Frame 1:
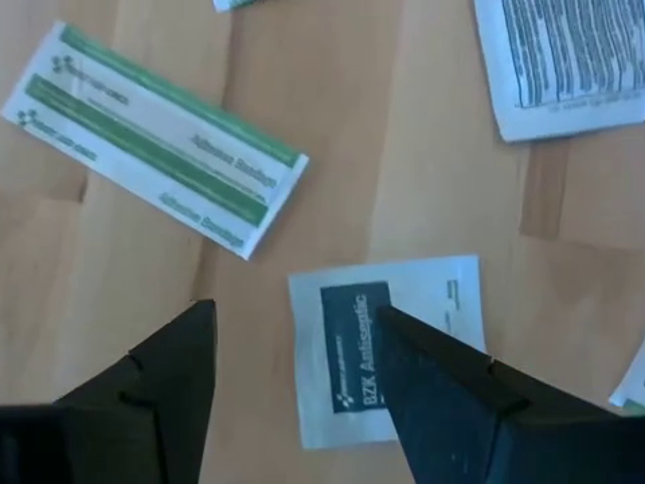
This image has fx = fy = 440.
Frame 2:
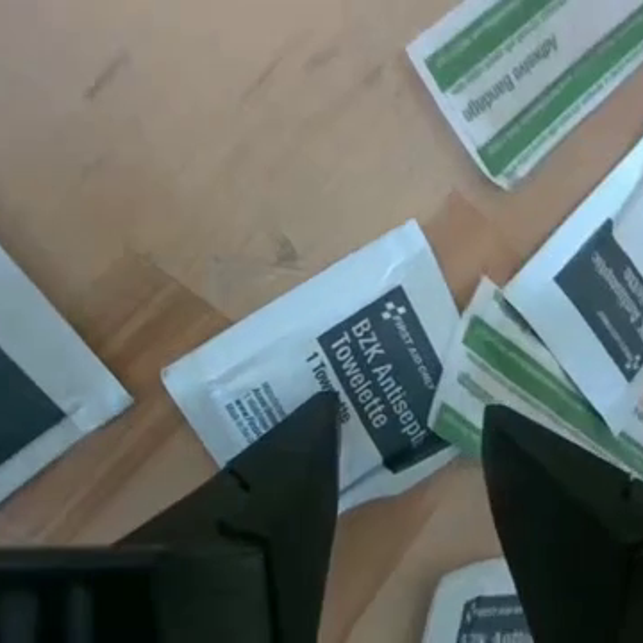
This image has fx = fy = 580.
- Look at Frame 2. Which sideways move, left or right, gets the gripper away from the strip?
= left
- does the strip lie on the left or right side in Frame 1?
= left
